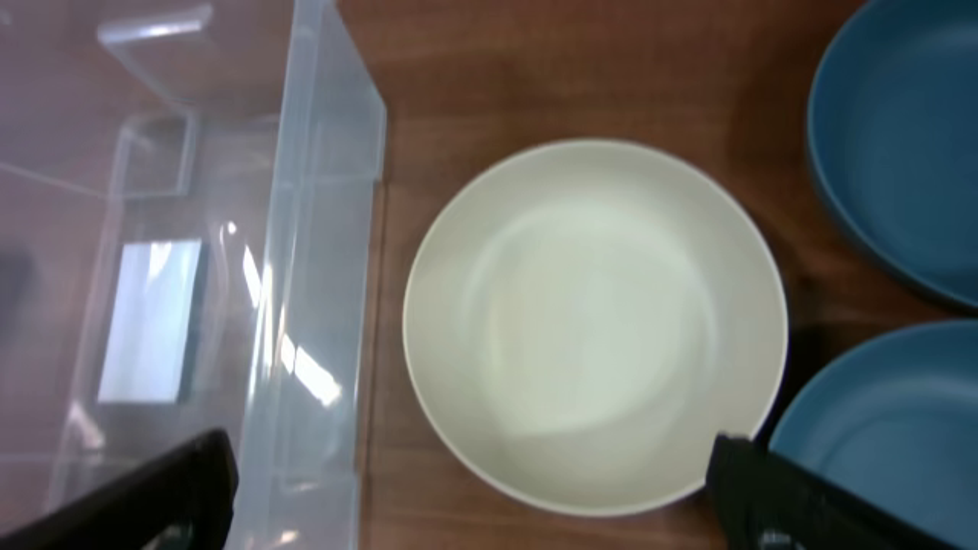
Is the blue bowl at column 894, row 89 left or right of the robot hand?
Options: left | right
Answer: right
What's the lateral misalignment of the container at column 191, row 155 relative to the jaws?
Options: left: 0.241 meters | right: 0.241 meters
Answer: left: 0.241 meters
How much further along its pointing direction must the tool tip go to reach the level of the blue bowl at column 894, row 89?
Options: 0.133 meters | 0.876 meters | 0.467 meters | 0.249 meters
Answer: 0.249 meters
Tool tip moves 0.2 meters along its heading. Still short of the container at column 191, row 155 afterwards?
Options: No | Yes
Answer: Yes
